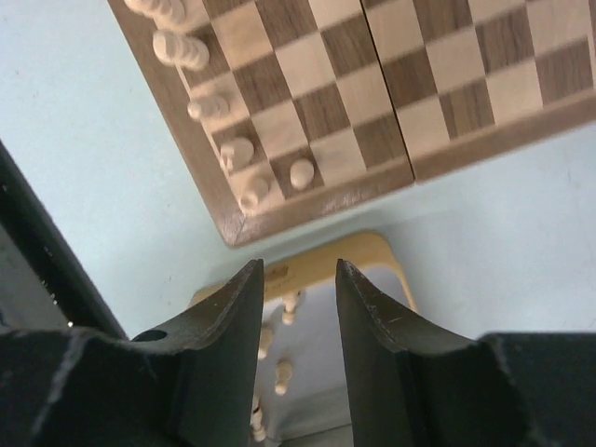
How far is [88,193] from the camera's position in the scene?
0.951 ft

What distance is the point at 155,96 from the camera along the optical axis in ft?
0.78

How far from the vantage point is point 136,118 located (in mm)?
268

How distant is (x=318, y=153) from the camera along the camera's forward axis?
24.3 centimetres

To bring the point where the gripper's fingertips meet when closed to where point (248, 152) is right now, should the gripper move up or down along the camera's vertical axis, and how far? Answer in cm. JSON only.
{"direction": "up", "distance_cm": 6.4}

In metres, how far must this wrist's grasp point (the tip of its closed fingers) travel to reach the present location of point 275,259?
0.15

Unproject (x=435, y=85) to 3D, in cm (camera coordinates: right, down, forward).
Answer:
(8.3, -8.7, 22.5)

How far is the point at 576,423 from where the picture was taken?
0.03 meters

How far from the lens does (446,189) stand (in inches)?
10.70

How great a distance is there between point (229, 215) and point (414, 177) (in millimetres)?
132

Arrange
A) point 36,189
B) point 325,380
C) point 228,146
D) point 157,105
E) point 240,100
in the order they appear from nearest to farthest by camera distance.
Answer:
point 228,146
point 240,100
point 157,105
point 36,189
point 325,380

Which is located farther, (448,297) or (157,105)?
(448,297)

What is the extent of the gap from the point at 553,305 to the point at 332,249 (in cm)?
19.4

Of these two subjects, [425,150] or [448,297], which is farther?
[448,297]

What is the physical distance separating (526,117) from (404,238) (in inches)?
4.57

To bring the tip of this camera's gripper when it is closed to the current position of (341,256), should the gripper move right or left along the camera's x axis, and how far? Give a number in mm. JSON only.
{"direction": "right", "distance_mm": 29}

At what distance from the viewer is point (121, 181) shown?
0.933ft

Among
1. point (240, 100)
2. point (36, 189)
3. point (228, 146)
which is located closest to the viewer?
point (228, 146)

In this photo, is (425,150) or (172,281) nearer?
(425,150)

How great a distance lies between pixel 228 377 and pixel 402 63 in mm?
210

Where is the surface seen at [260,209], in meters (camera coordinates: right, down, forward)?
(-0.030, -0.012, 0.259)

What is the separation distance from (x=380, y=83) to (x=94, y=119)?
20.9 centimetres

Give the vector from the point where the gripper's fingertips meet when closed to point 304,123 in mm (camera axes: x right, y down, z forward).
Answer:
(3, -83, 88)

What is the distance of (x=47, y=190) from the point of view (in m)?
0.29

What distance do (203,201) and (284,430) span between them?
24.1 cm

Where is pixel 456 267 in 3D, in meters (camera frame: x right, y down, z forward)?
(0.125, 0.034, 0.293)

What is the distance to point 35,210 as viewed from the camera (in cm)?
30.2
